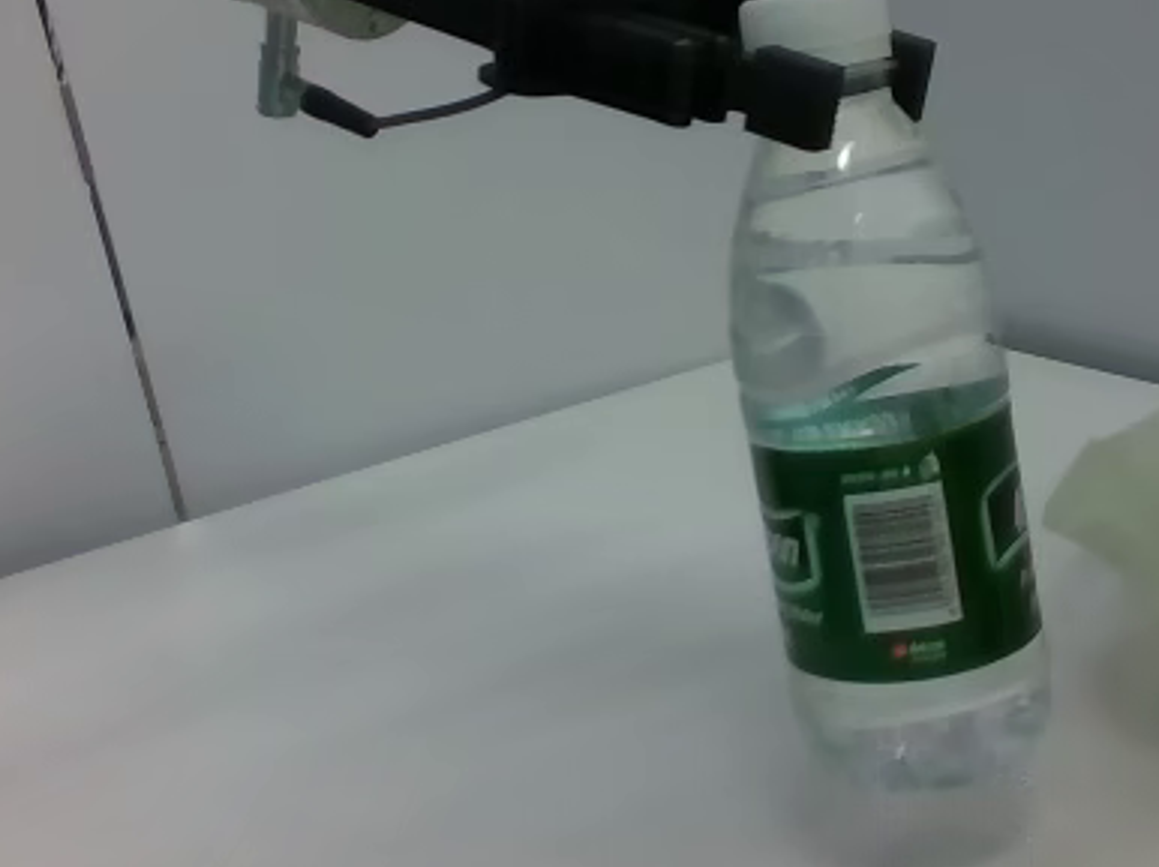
- Estimate the bottle's real width, not how big it looks in the image. Answer in inches. If something is missing from the image, reply null.
- ~2.3 inches
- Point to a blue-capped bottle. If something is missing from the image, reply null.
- null
